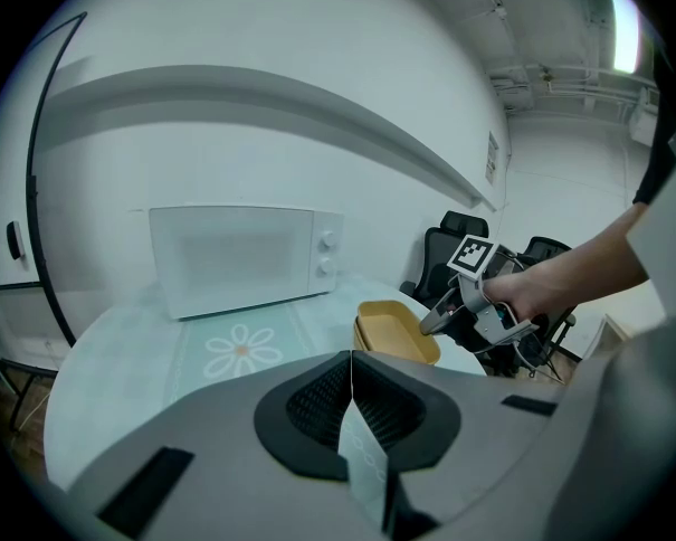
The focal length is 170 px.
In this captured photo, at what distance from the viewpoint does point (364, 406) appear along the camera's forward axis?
0.089 m

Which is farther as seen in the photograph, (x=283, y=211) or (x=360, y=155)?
(x=360, y=155)

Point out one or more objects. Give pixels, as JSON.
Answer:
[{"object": "pale grey moulded shell", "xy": [210, 476]}]

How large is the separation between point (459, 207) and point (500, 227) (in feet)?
4.241

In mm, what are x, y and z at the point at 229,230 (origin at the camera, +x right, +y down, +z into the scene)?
(-224, -81, 312)

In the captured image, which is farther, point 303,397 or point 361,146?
point 361,146

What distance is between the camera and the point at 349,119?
0.655 meters

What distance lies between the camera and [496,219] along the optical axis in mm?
1848

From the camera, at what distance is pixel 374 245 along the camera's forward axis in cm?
103.3

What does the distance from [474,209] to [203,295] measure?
232.6cm

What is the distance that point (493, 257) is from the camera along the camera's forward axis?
177 millimetres

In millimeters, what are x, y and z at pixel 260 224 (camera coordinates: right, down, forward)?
(-168, -100, 344)

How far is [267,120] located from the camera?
53.2 cm

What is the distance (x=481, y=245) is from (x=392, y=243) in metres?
0.937

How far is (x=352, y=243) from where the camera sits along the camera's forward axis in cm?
94.6

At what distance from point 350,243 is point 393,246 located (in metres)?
0.363

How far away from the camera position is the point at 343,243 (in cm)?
91.7
